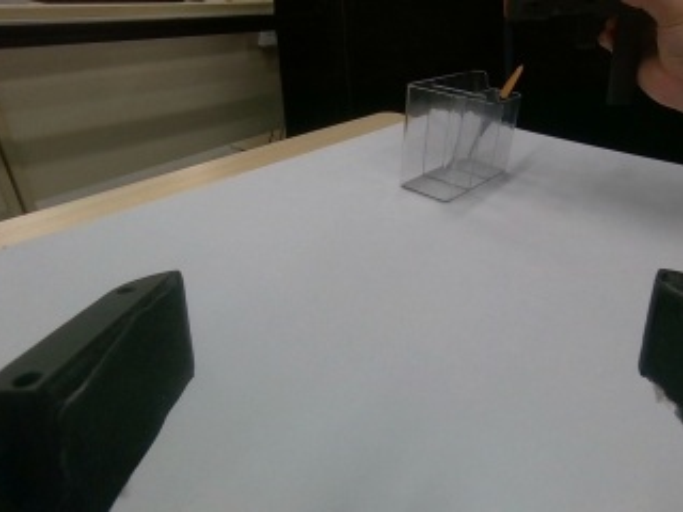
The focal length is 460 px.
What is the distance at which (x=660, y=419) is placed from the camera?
22.6 cm

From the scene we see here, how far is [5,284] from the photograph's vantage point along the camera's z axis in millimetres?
321

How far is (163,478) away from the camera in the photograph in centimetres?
20.2

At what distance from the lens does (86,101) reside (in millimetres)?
1408

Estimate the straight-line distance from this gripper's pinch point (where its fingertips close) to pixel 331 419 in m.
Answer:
0.138

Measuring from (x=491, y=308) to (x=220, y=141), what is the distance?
1.685 m

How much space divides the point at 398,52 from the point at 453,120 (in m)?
0.991

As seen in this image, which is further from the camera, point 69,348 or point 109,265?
point 109,265

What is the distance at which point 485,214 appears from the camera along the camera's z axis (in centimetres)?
42.3

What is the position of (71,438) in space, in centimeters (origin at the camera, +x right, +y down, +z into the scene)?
(-3.3, 2.2, 5.8)

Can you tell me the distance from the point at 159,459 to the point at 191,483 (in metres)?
0.020

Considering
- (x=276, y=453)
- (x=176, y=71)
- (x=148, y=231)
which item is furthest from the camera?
(x=176, y=71)

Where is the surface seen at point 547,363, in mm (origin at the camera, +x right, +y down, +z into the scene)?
(119, 62, 259)

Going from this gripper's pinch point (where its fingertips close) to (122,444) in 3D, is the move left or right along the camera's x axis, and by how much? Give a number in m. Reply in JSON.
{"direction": "left", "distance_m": 0.048}

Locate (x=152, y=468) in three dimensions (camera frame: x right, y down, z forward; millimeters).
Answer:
(-82, 93, 206)

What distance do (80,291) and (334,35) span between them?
1293 mm

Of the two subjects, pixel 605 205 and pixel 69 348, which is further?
pixel 605 205

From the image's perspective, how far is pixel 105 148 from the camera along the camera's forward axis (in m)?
1.505

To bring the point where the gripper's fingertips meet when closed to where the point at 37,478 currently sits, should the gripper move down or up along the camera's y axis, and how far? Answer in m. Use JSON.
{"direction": "down", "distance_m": 0.019}

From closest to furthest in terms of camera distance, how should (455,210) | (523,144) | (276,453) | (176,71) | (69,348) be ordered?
(69,348)
(276,453)
(455,210)
(523,144)
(176,71)

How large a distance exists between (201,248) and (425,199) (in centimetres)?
21.3

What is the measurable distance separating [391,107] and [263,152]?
87.0 cm

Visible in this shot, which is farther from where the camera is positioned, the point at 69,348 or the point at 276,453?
the point at 276,453

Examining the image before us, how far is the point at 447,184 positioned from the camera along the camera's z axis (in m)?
0.434

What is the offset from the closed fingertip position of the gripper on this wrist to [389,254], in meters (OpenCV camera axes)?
(0.021, -0.008, 0.248)

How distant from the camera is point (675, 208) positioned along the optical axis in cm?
44.0

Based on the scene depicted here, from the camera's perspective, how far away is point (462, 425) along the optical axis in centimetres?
22.4
